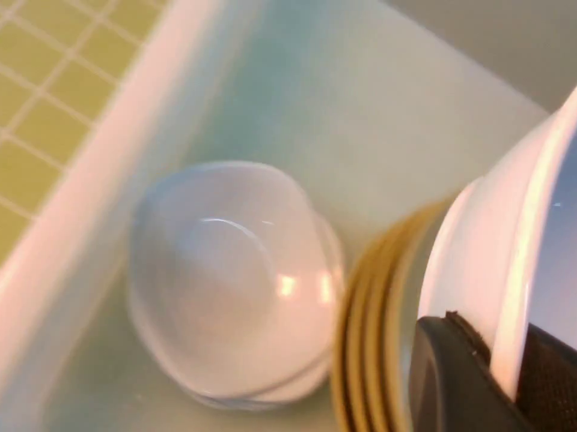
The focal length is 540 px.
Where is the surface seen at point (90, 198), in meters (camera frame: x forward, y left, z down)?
(0.218, 0.080, -0.007)

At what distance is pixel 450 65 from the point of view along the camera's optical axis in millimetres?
528

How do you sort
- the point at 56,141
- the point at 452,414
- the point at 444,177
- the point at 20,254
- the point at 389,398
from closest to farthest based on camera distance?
the point at 452,414, the point at 20,254, the point at 389,398, the point at 56,141, the point at 444,177

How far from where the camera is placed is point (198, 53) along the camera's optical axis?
0.274 metres

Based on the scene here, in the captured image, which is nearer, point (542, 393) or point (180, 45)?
point (542, 393)

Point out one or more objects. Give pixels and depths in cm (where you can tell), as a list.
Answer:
- white box (76, 198): 21.4 cm
- tan bowls (375, 336): 28.1 cm
- white plate (568, 203)

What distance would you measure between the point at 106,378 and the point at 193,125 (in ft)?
0.595

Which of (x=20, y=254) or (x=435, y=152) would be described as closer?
(x=20, y=254)

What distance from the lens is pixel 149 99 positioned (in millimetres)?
248

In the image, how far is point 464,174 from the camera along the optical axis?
478 millimetres

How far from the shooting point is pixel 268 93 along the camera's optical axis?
0.436 metres

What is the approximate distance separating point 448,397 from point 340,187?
34.1cm

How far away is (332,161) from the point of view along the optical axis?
43.3 centimetres

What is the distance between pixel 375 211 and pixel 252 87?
0.455 ft

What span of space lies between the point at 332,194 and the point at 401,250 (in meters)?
0.120

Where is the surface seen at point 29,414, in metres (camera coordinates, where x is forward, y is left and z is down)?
(0.293, 0.143, 0.109)

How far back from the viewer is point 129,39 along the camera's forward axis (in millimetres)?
399

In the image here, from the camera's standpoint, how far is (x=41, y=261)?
0.199 metres
